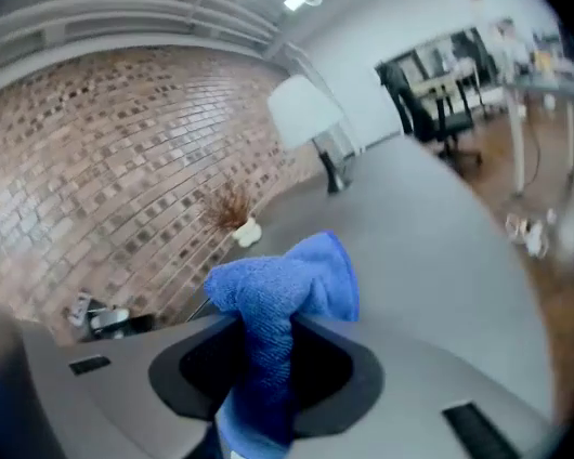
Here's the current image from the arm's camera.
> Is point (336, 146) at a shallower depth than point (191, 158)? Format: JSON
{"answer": false}
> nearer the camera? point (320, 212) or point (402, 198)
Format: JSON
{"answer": "point (402, 198)"}
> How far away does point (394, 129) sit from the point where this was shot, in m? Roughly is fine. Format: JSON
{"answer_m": 2.5}
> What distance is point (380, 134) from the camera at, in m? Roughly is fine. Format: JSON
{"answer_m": 2.7}
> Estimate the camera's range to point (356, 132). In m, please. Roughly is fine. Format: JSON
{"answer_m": 2.8}
